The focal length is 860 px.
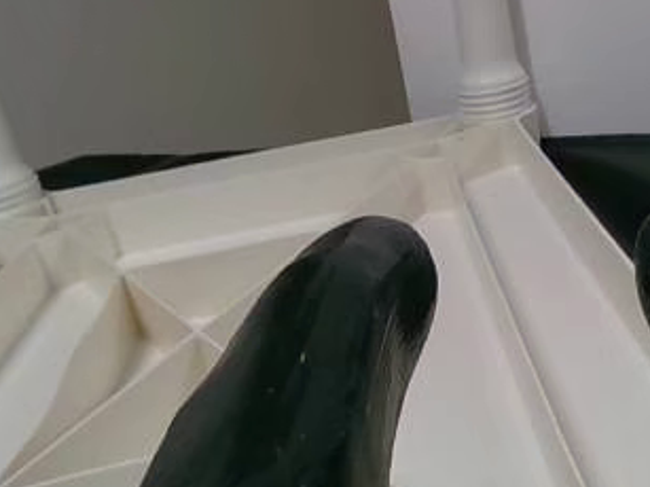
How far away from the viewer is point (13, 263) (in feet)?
1.662

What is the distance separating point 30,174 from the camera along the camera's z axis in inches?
22.83

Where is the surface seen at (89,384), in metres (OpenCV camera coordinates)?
(-0.098, 0.059, 0.396)

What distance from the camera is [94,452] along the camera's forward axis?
0.321 metres

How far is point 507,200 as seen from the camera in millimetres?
470

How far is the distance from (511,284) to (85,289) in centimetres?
25.5

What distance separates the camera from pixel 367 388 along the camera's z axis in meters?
0.070

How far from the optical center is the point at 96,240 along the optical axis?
538mm

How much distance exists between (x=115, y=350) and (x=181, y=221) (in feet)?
0.406

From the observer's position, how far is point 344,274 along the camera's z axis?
0.258 feet

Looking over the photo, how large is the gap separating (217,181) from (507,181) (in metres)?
0.173

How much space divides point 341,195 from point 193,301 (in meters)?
0.110

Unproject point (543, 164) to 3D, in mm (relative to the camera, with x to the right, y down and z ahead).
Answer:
(121, -44, 463)

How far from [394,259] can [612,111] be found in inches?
18.16

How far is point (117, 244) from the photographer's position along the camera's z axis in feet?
1.759

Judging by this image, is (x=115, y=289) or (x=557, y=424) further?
(x=115, y=289)

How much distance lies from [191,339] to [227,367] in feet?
1.014

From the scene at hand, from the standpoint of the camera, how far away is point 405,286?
0.083 meters

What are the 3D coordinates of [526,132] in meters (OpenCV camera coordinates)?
(0.120, -0.066, 0.499)

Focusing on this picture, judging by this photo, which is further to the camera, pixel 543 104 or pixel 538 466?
pixel 543 104

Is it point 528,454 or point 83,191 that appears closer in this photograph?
point 528,454
